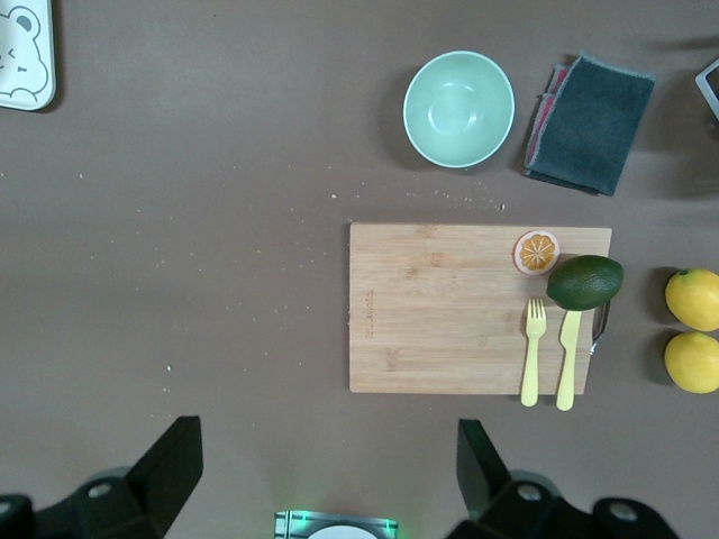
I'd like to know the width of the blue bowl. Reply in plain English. Something like 12.0 centimeters.
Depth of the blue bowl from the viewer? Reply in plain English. Approximately 49.9 centimeters.
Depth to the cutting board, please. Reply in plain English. That's 56.6 centimeters.
